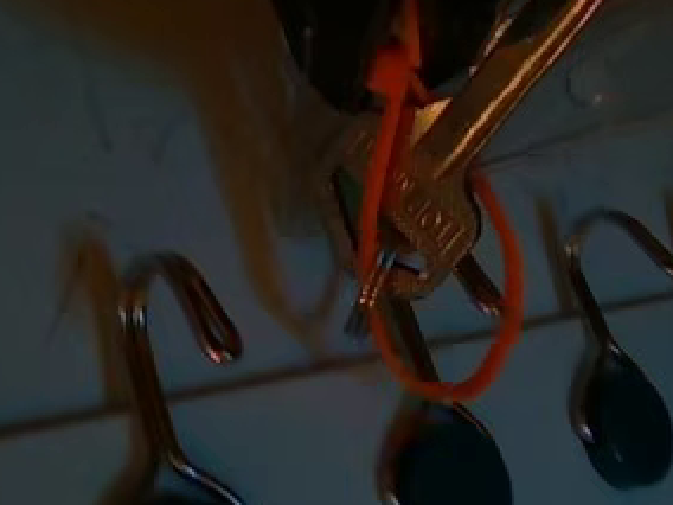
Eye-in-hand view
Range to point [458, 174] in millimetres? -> 100
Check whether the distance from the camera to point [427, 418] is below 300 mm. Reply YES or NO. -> YES
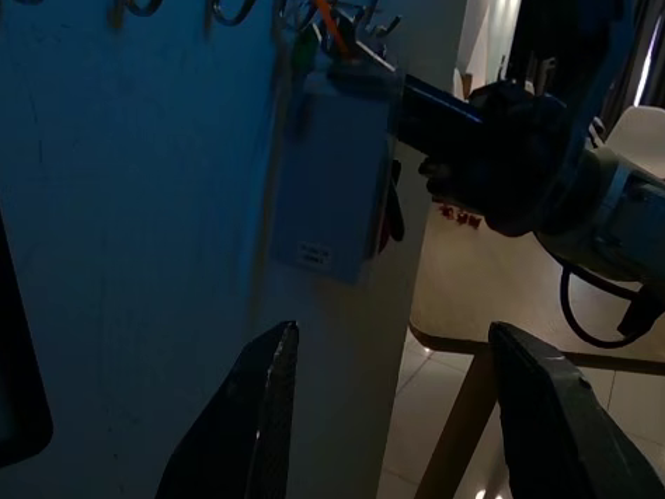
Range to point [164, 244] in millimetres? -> 236
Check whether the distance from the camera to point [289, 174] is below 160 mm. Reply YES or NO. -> NO
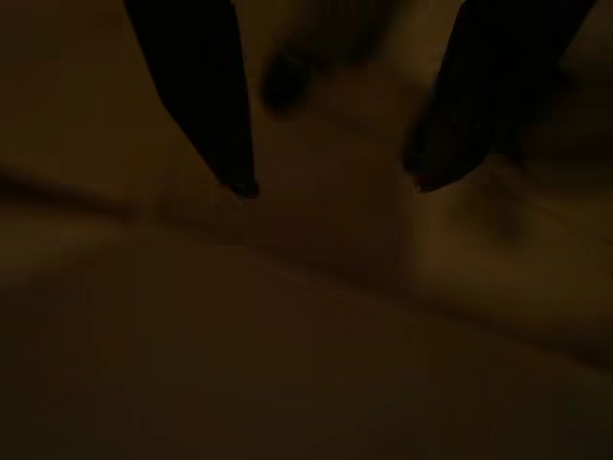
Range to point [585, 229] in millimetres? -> 813
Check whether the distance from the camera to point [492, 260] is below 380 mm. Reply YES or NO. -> NO
